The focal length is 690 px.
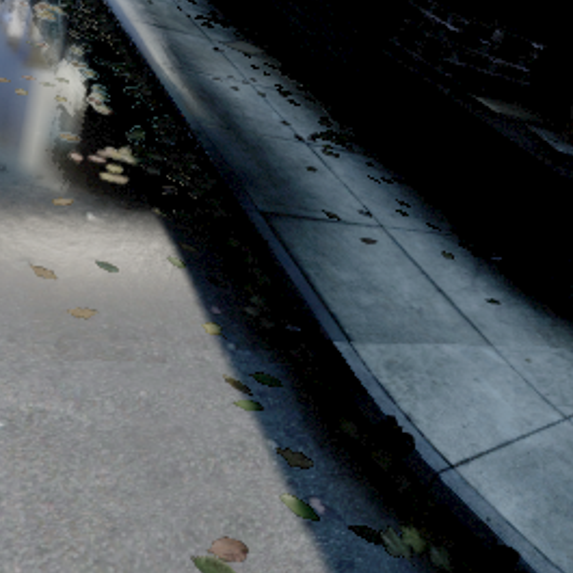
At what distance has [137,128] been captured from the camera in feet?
23.6

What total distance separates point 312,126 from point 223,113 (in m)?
1.30

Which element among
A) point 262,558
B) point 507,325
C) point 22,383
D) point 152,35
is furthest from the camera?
point 152,35

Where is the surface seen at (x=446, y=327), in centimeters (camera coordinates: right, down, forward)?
(123, 31, 543)

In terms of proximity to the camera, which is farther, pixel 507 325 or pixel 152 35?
pixel 152 35

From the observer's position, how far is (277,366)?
4585mm

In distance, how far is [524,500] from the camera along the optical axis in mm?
4002

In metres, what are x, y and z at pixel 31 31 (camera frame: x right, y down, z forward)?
(-3.28, -3.28, 8.72)

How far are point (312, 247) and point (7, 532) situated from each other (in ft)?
11.4

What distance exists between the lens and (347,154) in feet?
27.0

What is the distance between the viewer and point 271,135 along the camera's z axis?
7.88m

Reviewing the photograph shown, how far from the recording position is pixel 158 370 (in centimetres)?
413

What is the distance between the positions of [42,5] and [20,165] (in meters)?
5.38

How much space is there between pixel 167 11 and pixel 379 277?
7694 millimetres

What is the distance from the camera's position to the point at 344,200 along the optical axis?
274 inches

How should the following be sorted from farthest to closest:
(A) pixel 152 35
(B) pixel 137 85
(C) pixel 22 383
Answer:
1. (A) pixel 152 35
2. (B) pixel 137 85
3. (C) pixel 22 383

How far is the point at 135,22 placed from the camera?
33.0 feet

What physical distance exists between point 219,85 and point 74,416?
617 cm

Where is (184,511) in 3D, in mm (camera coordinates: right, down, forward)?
(-497, 1086, 3346)

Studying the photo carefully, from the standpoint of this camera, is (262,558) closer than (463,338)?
Yes

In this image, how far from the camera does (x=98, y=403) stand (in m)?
3.74

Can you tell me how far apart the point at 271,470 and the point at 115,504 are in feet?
2.96

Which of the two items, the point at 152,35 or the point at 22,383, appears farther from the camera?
the point at 152,35
